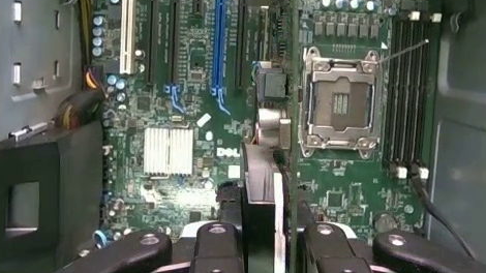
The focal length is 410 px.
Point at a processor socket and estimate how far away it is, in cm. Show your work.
Position in the image: (339, 111)
Edge pixels: (338, 148), (341, 59)
Span in the image = √((341 − 338)² + (148 − 59)²) = 89 px
Physical span ≈ 8.3 cm
Distance = focal length × physical span ÷ span in the image = 410 × 8.3 ÷ 89 = 38.2 cm
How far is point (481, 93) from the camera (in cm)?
32.0
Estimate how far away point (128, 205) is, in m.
0.38
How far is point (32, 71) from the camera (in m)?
0.27
